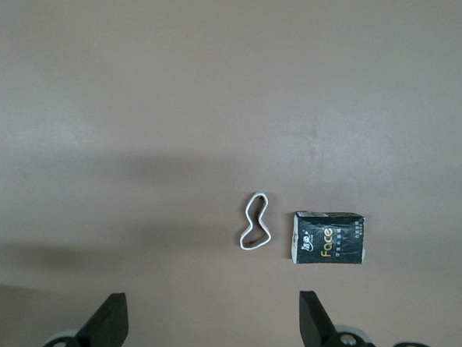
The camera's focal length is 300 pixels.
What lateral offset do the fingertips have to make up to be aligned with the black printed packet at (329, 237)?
right: 113 millimeters
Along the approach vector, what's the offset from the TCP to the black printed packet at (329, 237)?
150 millimeters
